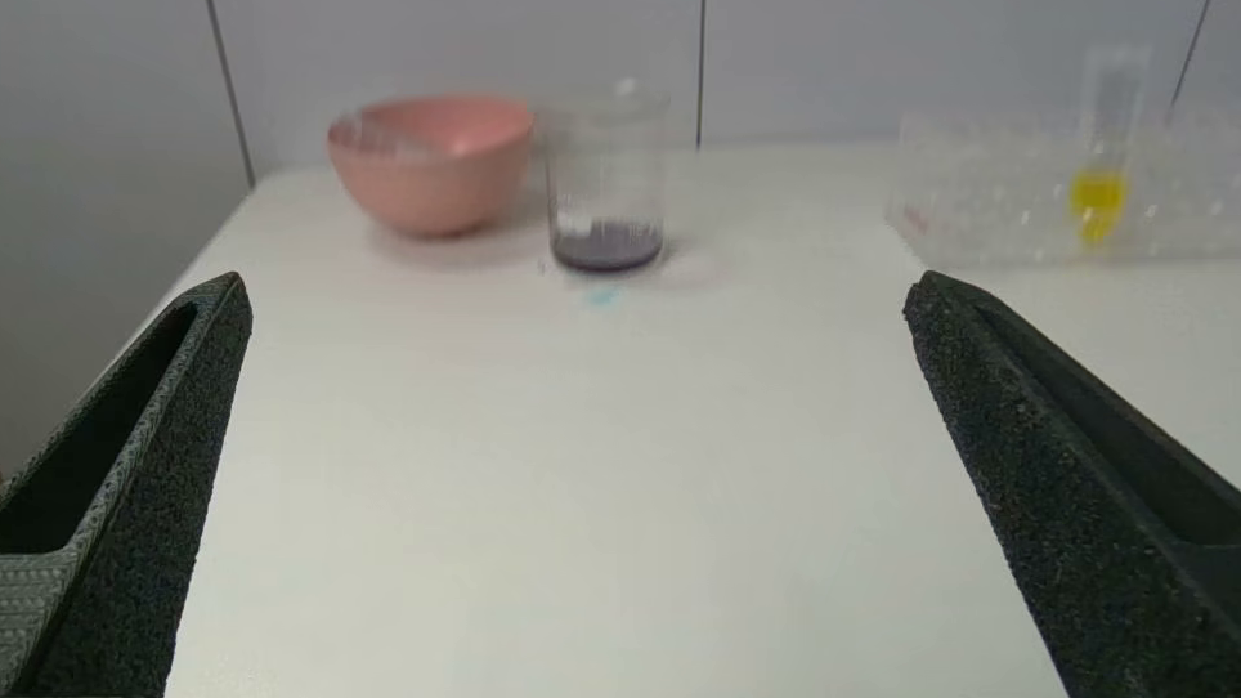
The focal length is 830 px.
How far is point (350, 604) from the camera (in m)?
0.323
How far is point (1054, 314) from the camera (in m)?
0.453
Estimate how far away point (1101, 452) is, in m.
0.086
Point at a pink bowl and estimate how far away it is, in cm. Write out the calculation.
Pixel: (431, 184)
Opposite edges: (335, 166), (525, 166)
Span in pixels = 525 - 335 = 190 px
Physical span ≈ 12.9 cm
Distance from the camera = focal length * physical span / span in pixels = 830 * 12.9 / 190 = 56.4 cm
